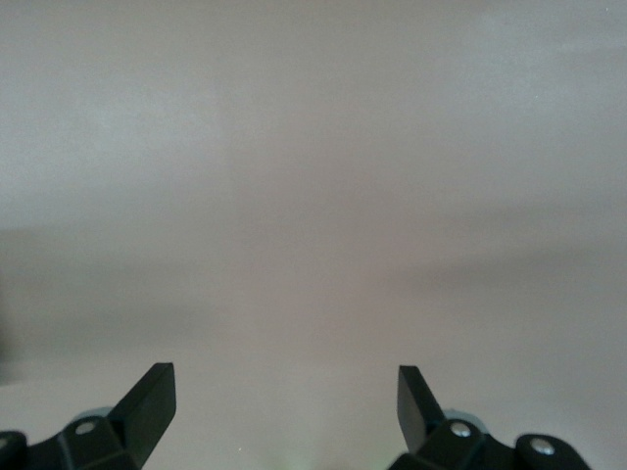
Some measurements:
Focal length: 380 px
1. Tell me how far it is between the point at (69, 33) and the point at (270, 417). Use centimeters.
Around 64.1 centimeters.
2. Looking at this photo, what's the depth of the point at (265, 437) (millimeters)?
Around 637 millimeters.
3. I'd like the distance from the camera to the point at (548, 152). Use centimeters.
Around 52.0 centimeters.
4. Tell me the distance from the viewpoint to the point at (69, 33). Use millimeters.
Around 504 millimeters.
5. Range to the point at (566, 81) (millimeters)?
Around 499 millimeters.
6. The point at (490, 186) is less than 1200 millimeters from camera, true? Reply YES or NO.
YES.
